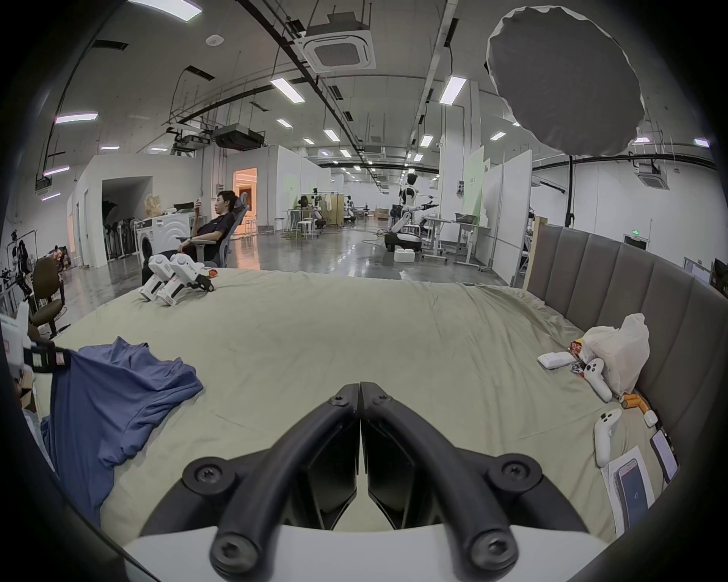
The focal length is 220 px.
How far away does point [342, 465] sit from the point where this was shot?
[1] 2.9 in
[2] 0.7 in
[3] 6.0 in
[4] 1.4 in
[1] 2.9 in
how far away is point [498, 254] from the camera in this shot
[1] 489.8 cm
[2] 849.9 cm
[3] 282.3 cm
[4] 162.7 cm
[3] 282.3 cm
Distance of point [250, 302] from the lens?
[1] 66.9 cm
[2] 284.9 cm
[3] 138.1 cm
[1] 66.9 cm
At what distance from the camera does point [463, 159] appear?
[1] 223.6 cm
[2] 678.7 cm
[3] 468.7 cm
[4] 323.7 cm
[3] 468.7 cm
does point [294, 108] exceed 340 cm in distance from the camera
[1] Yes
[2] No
[1] Yes
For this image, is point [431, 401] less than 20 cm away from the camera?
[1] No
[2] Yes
[1] No
